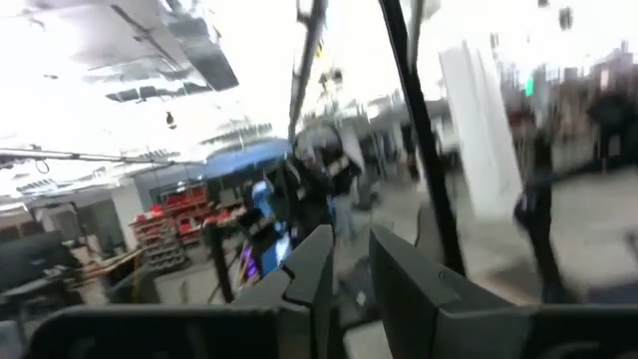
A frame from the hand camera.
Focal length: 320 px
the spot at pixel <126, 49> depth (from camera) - 250.3 centimeters
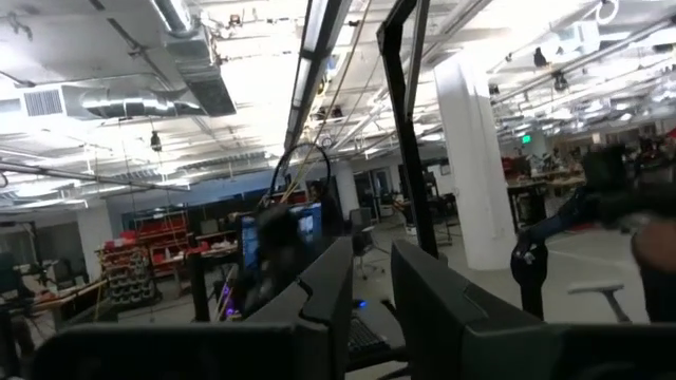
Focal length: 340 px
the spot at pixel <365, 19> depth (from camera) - 255.9 centimeters
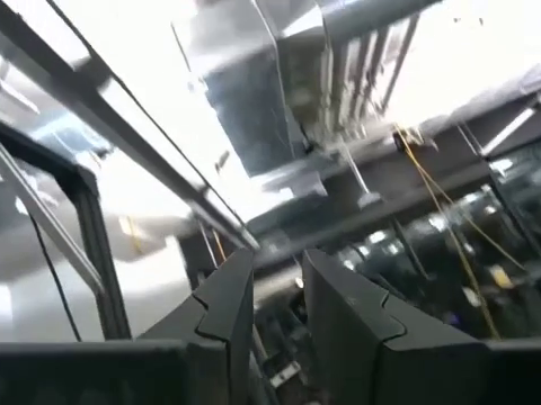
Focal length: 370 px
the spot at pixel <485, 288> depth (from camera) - 422.2 centimeters
